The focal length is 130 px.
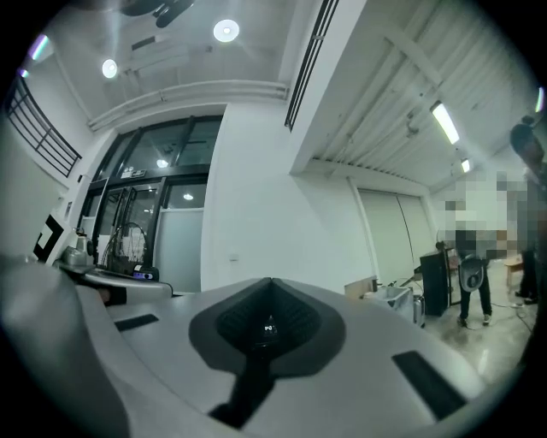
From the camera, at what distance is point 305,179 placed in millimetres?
1877

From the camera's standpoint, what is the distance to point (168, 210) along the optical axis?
1.736 meters

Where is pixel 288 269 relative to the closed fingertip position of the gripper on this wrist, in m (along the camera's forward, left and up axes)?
(1.299, -0.189, -0.567)

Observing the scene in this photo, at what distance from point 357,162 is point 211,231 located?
259.9cm

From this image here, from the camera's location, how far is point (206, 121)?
2.633 metres

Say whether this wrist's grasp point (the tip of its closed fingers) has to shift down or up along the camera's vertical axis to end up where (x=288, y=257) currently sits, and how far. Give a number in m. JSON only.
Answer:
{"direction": "down", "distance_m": 0.437}

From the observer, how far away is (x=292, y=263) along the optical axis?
4.708 feet

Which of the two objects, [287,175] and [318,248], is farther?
[287,175]

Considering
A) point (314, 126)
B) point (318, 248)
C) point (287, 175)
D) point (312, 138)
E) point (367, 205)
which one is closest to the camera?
point (314, 126)

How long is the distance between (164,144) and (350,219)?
13.128 feet

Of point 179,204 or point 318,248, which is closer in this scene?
point 318,248

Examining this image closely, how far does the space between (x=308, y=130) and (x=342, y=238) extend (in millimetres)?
1420

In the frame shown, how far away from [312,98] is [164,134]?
338.6cm

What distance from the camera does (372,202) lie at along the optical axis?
2.199 meters

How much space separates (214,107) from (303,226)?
3.393 m

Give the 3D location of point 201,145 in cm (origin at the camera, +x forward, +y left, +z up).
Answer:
(235.0, 152.1, 149.4)

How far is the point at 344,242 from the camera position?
1.624 meters

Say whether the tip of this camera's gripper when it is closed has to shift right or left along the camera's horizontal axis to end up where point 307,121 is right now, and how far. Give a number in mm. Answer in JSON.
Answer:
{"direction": "right", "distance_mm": 376}

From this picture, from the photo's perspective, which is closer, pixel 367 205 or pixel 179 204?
pixel 179 204

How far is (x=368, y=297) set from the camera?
123.8 centimetres

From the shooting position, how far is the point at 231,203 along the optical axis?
61.88 inches

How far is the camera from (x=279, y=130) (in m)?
2.211

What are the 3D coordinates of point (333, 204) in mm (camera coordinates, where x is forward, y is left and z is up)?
(1809, -911, 176)

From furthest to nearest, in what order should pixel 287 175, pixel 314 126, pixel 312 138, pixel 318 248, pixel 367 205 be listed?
pixel 367 205 > pixel 287 175 > pixel 318 248 > pixel 312 138 > pixel 314 126

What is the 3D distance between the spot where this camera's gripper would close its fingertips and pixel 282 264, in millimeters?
1409

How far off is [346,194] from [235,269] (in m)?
1.962

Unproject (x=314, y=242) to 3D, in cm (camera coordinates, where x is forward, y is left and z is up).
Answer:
(156.1, -52.2, -33.6)
